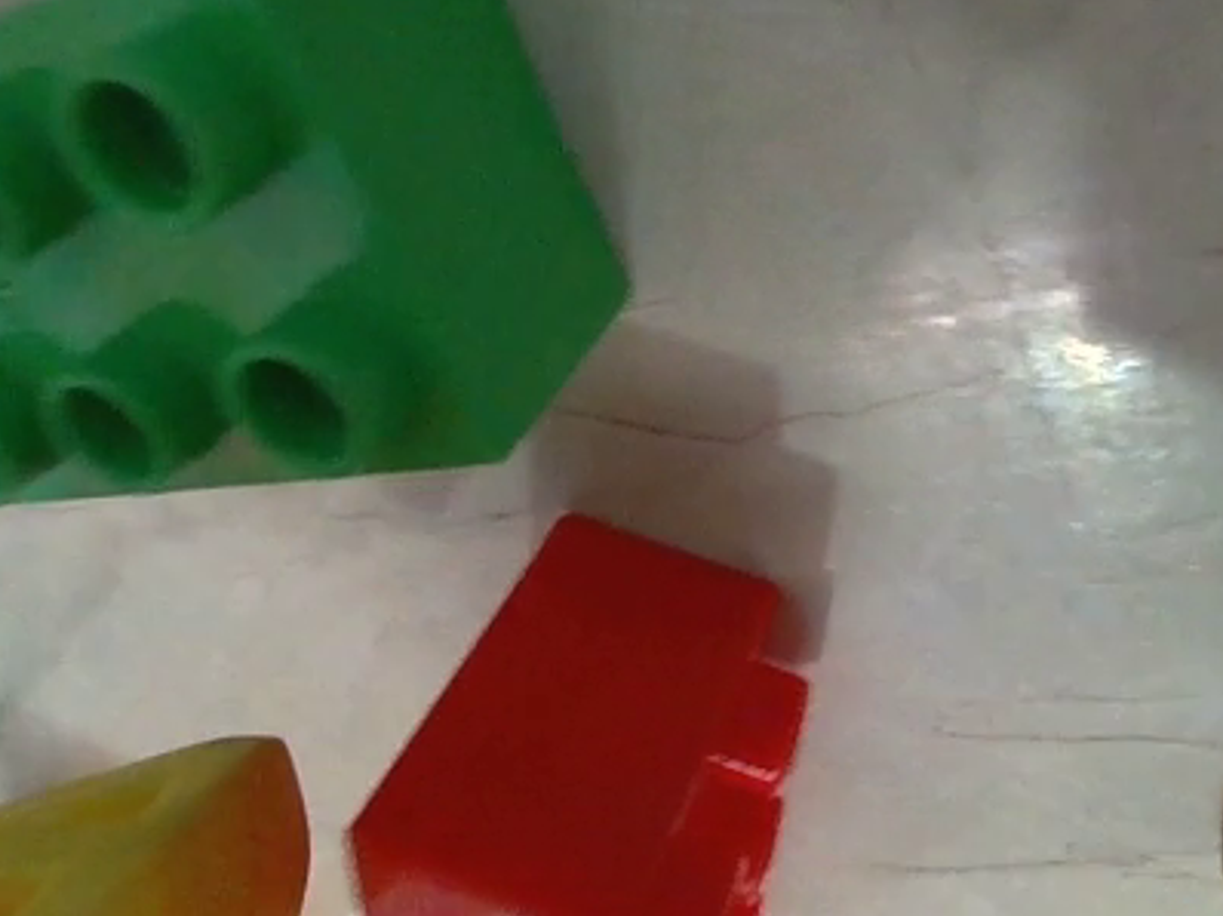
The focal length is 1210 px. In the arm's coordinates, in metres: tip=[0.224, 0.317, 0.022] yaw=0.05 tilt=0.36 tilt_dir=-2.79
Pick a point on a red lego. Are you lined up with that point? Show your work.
Red lego: at (582, 834)
Going straight down, the gripper lands at: (764, 797)
Offset right in the picture ≈ -0.007 m
Offset up in the picture ≈ 0.011 m, after correcting for the viewing angle (in raw pixels, the point is below the landing spot)
Picture right, in the arm's axes = (cos(yaw), sin(yaw)) = (cos(0.05), sin(0.05)) = (0.999, 0.050)
Picture up, in the arm's axes = (-sin(yaw), cos(yaw)) = (-0.050, 0.999)
Move = offset right × picture right + offset up × picture up = -0.007 × (0.999, 0.050) + 0.011 × (-0.050, 0.999) = (-0.008, 0.011) m
Target = tip + move = (0.224, 0.317) + (-0.008, 0.011) = (0.216, 0.328) m
Distance to move = √((-0.008)² + 0.011²) = 0.014 m
Lined up (within 0.02 m)? 0.014 < 0.02, so yes
